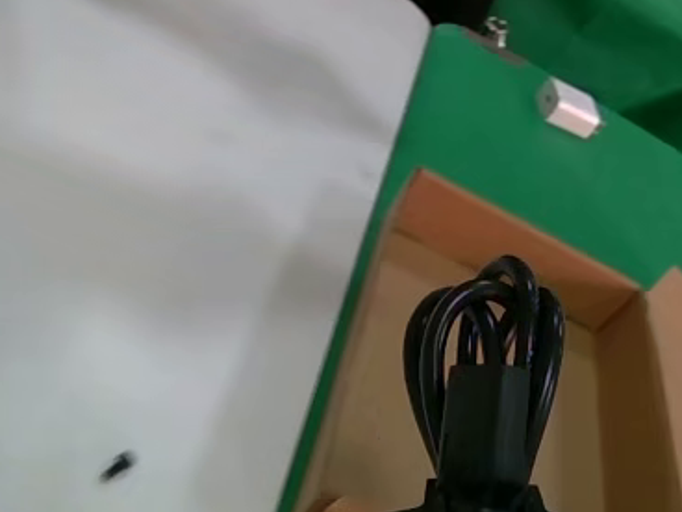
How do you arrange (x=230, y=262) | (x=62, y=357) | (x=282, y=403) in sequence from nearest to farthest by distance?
1. (x=62, y=357)
2. (x=282, y=403)
3. (x=230, y=262)

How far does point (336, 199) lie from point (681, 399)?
25.2cm

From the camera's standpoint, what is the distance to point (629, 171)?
704mm

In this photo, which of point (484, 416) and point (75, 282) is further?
point (75, 282)

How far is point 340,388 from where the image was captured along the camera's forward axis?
0.332m

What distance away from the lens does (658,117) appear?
49.84 inches

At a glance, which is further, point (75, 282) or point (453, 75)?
point (453, 75)

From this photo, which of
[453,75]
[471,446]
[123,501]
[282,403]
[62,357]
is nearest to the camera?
[471,446]

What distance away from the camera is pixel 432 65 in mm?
668

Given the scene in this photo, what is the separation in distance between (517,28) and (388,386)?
970 mm

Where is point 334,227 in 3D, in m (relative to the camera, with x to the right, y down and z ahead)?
(-0.003, -0.018, 0.463)

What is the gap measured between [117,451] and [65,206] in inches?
5.29

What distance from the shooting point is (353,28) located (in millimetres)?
653

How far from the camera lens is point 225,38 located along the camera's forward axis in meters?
0.549

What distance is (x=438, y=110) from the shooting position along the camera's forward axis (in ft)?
2.024

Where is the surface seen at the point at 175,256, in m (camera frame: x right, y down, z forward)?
(-0.084, 0.000, 0.393)

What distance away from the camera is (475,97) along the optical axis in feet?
2.171

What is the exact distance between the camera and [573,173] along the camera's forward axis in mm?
651

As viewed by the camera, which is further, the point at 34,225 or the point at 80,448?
the point at 34,225

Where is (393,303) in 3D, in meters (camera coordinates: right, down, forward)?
(0.033, 0.028, 0.437)

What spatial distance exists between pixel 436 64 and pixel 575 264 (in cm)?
28.6

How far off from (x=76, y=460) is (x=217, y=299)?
109 mm

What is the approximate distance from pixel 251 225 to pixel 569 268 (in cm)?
20.8
